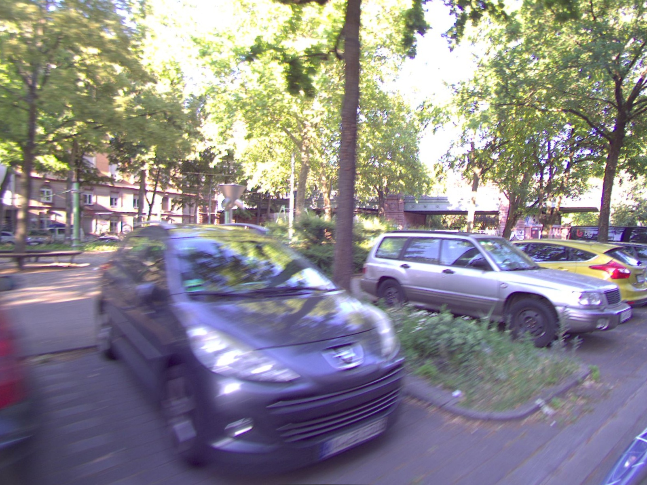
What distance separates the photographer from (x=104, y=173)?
153 ft

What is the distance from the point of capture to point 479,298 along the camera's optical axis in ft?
20.2

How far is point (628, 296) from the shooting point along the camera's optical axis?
5847 millimetres

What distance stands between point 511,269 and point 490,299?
1.73 feet

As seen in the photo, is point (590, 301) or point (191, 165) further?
point (191, 165)

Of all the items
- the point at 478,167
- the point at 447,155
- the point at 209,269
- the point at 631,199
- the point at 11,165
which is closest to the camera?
the point at 209,269

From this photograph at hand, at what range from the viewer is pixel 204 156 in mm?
41840

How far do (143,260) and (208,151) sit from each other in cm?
3807

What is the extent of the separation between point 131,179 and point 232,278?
50883mm

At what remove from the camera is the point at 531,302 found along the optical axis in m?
5.62

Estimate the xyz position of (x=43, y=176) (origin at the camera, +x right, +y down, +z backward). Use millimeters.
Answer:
(-26518, -6029, -38186)

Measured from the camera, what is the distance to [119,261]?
4462 mm

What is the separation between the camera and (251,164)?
41902mm

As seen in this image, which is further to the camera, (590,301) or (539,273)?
(539,273)

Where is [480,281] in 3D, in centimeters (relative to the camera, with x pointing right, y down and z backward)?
(240, 57, -615)

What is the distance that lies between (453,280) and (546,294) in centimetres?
133

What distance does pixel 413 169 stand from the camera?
112ft

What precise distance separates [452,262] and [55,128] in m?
11.1

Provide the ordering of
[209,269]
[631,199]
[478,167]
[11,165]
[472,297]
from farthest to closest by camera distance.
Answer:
[631,199] > [11,165] > [478,167] > [472,297] > [209,269]

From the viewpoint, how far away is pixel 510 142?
23404 mm

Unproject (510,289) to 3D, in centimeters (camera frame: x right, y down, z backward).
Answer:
(268, 66, -577)

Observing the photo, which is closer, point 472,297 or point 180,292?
point 180,292

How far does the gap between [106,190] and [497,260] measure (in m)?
49.9
